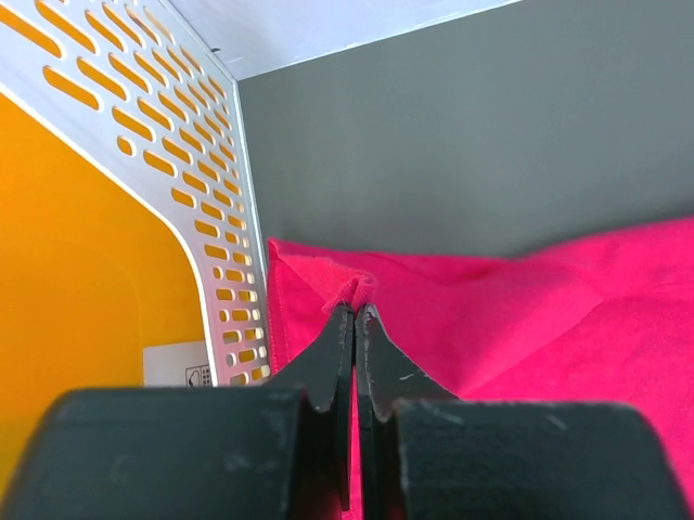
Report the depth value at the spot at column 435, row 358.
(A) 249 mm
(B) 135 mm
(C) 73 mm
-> (A) 249 mm
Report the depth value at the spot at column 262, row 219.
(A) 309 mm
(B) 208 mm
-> (A) 309 mm
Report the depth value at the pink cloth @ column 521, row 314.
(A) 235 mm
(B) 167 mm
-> (A) 235 mm
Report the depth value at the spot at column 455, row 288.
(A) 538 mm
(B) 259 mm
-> (B) 259 mm
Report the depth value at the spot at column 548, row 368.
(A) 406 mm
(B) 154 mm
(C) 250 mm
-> (C) 250 mm
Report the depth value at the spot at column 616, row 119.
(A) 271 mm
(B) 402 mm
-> (A) 271 mm
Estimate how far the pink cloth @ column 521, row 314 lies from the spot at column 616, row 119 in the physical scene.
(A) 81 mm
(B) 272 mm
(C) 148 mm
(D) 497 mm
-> (C) 148 mm
